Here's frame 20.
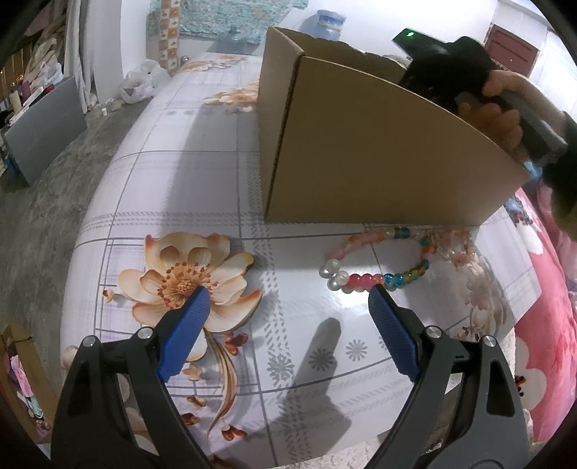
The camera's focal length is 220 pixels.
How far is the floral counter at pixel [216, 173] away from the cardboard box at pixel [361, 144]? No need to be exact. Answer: 5 inches.
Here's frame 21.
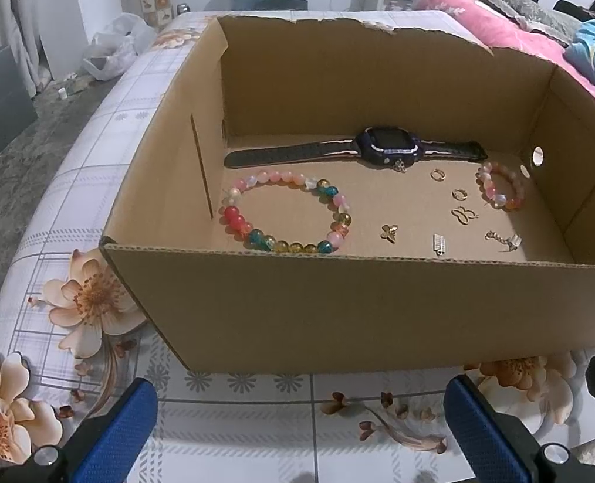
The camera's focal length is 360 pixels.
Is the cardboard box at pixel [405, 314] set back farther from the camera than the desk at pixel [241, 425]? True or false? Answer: False.
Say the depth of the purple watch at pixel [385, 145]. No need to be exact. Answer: 11 inches.
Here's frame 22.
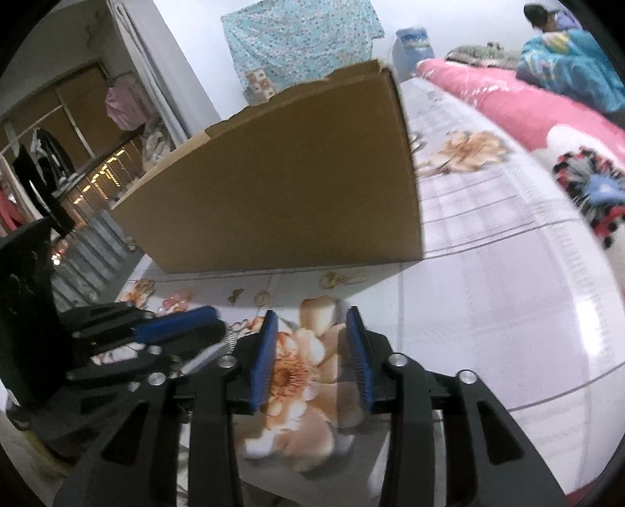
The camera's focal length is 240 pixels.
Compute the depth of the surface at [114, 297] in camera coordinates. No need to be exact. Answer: 59 inches.
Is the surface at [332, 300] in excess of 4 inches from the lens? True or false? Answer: True.
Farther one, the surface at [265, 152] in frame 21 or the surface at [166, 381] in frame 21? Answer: The surface at [265, 152] in frame 21.
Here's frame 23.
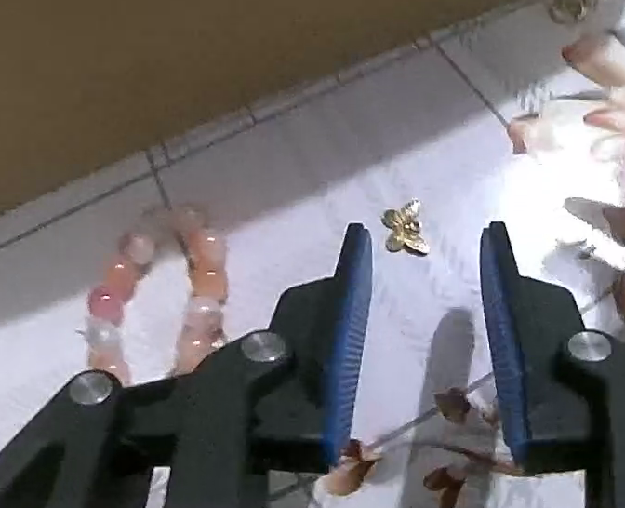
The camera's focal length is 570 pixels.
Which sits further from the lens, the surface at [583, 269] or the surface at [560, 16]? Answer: The surface at [560, 16].
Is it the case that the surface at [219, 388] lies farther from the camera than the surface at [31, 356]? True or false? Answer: False.
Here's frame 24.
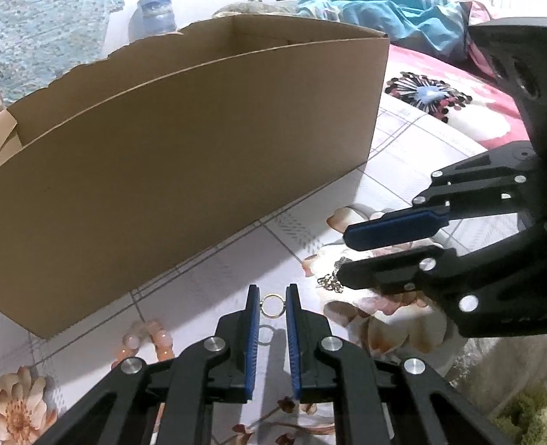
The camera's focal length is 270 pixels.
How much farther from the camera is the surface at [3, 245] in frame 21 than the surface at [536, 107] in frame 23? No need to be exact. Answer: 25 inches.
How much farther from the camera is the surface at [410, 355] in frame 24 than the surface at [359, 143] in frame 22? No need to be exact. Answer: 1 inch.
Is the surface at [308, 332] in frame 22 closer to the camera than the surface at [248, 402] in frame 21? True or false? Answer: True.
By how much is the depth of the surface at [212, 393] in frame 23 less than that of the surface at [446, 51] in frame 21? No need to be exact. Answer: 7 inches.
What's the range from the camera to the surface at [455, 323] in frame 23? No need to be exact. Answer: 5 inches.
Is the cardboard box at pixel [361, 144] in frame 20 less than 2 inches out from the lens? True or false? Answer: False.
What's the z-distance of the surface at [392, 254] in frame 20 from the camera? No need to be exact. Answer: 7 inches.
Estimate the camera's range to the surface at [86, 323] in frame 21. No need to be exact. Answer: 8 inches.
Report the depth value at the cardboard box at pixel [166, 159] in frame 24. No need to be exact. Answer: 4 inches.
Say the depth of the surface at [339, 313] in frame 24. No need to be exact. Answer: 6 inches.
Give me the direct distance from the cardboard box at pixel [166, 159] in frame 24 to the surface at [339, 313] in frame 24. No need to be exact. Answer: 5 inches.
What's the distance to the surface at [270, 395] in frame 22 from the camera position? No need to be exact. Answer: 5 inches.
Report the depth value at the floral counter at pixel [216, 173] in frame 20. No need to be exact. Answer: 7 inches.
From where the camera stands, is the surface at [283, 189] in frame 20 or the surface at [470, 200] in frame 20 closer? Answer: The surface at [283, 189] in frame 20.
